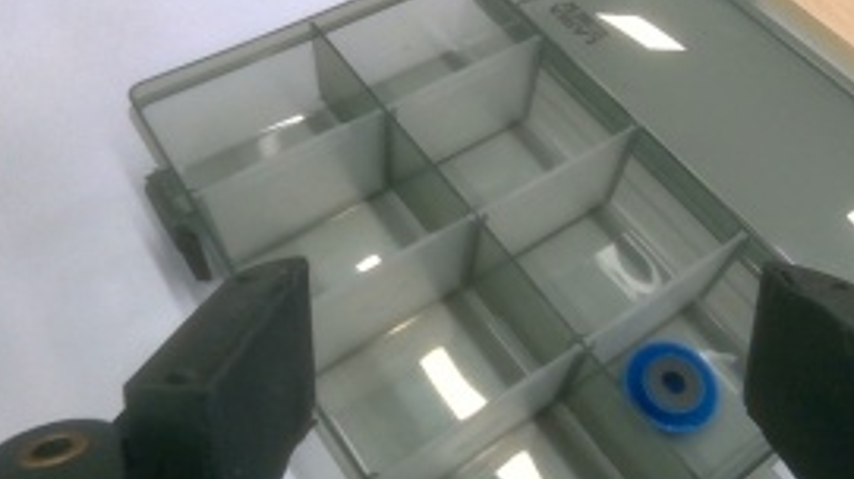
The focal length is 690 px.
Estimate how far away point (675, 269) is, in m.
0.237
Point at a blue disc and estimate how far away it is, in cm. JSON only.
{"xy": [672, 389], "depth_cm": 21.0}
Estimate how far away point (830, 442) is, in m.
0.081
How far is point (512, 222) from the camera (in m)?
0.213
